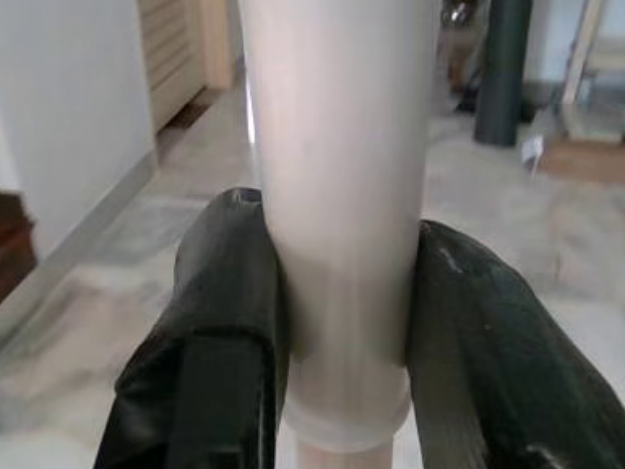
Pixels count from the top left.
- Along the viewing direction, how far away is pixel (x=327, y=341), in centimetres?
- 9 cm.
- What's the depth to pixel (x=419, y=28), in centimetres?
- 7 cm.
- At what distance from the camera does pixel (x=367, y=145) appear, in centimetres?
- 7 cm.
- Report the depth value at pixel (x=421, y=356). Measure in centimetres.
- 9 cm.
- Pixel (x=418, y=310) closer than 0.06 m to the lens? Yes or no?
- No.
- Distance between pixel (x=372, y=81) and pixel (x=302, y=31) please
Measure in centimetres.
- 1 cm.
